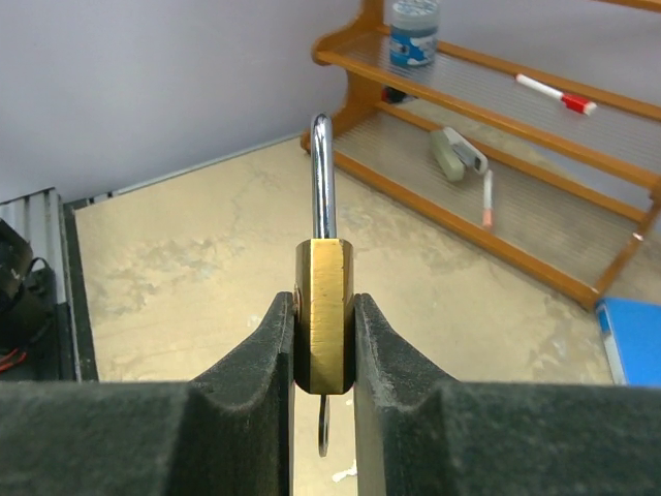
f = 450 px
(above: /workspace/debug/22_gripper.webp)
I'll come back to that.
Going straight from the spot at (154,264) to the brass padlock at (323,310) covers 55 centimeters.
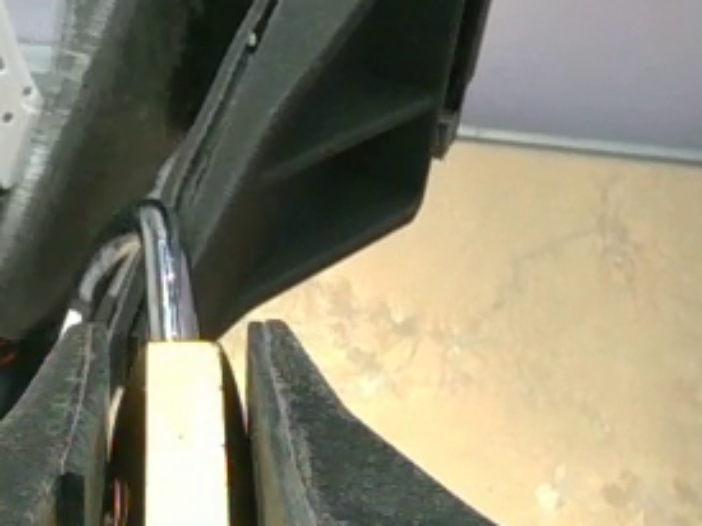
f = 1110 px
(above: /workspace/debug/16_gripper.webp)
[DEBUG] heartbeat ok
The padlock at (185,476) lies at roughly 11 centimeters from the camera.
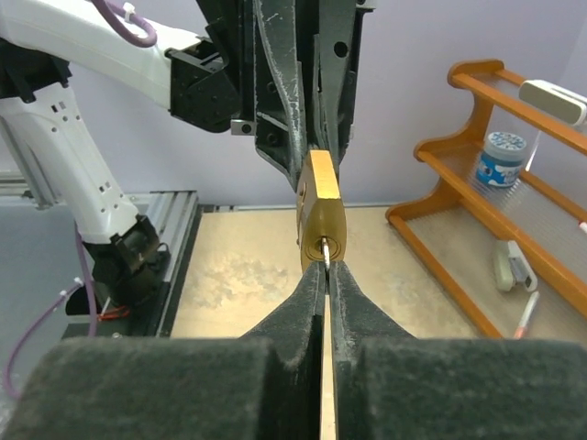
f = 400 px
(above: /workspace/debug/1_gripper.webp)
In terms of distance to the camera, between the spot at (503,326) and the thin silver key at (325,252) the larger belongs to the spot at (503,326).
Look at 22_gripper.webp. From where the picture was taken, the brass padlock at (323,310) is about 12 centimeters away.
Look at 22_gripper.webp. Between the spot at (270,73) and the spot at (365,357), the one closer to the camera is the spot at (365,357).
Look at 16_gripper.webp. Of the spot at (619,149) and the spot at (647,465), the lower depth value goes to the spot at (647,465).
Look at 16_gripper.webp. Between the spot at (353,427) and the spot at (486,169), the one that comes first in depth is the spot at (353,427).
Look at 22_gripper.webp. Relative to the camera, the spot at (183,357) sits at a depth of 50 centimeters.
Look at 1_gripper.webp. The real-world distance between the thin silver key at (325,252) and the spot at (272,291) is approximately 53 centimeters.
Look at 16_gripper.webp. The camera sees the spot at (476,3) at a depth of 20 centimeters.
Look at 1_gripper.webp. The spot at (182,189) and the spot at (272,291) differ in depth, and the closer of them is the spot at (272,291).
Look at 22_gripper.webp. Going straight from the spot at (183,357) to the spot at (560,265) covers 47 centimeters.
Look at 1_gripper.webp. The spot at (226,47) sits 31 centimeters from the camera.
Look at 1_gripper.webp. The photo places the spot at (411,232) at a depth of 73 centimeters.
